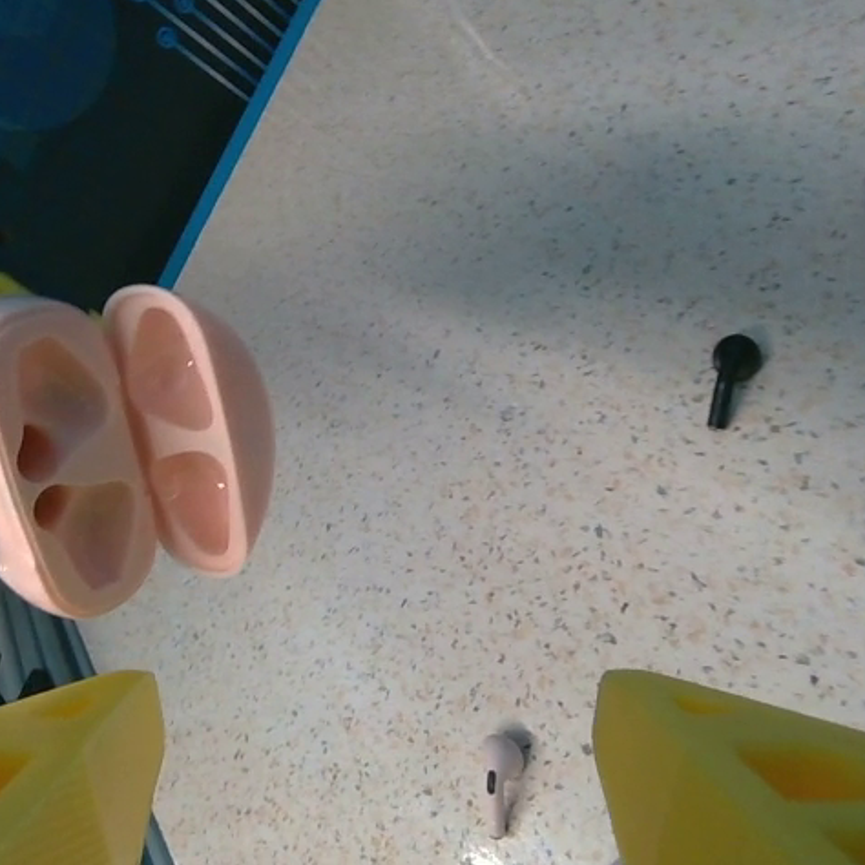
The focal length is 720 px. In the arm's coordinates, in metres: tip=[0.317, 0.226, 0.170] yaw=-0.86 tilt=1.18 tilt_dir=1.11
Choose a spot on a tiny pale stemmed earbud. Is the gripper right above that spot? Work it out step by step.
Tiny pale stemmed earbud: pixel (504, 771)
Going straight down, the gripper lands at: (792, 793)
Error right in the picture ≈ -0.085 m
Error up in the picture ≈ 0.013 m
Picture right, in the arm's axes = (cos(yaw), sin(yaw)) = (cos(-0.86), sin(-0.86)) = (0.652, -0.758)
Picture up, in the arm's axes = (-sin(yaw), cos(yaw)) = (0.758, 0.652)
Move = error right × picture right + error up × picture up = -0.085 × (0.652, -0.758) + 0.013 × (0.758, 0.652) = (-0.046, 0.073) m
Goal = tip + move = (0.317, 0.226) + (-0.046, 0.073) = (0.271, 0.299) m
Length of the move = √((-0.046)² + 0.073²) = 0.086 m
Lined up (within 0.02 m)? 0.086 ≥ 0.02, so no
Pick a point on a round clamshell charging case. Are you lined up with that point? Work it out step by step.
Round clamshell charging case: pixel (99, 451)
Going straight down, the gripper lands at: (792, 793)
Error right in the picture ≈ -0.025 m
Error up in the picture ≈ 0.036 m
Picture right, in the arm's axes = (cos(yaw), sin(yaw)) = (cos(-0.86), sin(-0.86)) = (0.652, -0.758)
Picture up, in the arm's axes = (-sin(yaw), cos(yaw)) = (0.758, 0.652)
Move = error right × picture right + error up × picture up = -0.025 × (0.652, -0.758) + 0.036 × (0.758, 0.652) = (0.011, 0.042) m
Goal = tip + move = (0.317, 0.226) + (0.011, 0.042) = (0.328, 0.268) m
Length of the move = √(0.011² + 0.042²) = 0.043 m
Lined up (within 0.02 m)? 0.043 ≥ 0.02, so no
